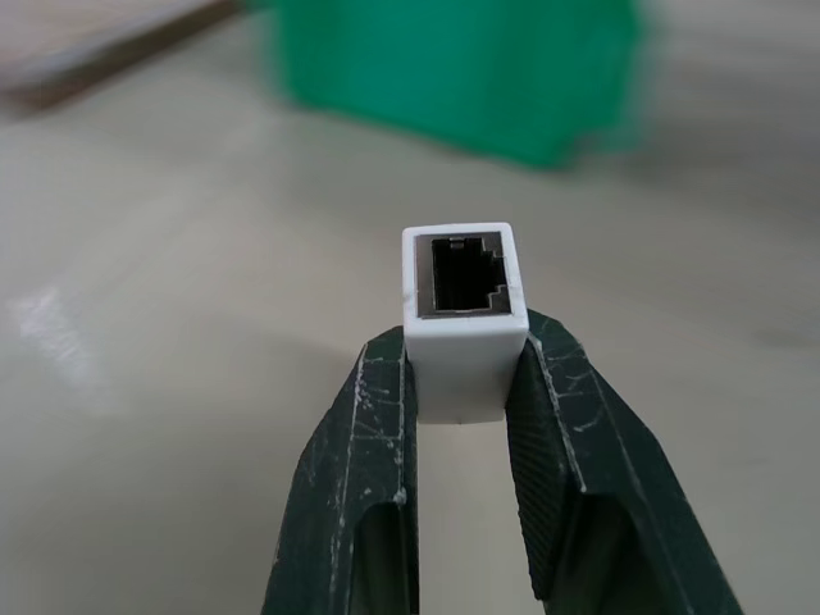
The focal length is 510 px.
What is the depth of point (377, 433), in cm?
6.5
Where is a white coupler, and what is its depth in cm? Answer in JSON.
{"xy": [464, 335], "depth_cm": 7.7}
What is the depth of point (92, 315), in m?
0.159
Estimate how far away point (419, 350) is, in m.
0.080
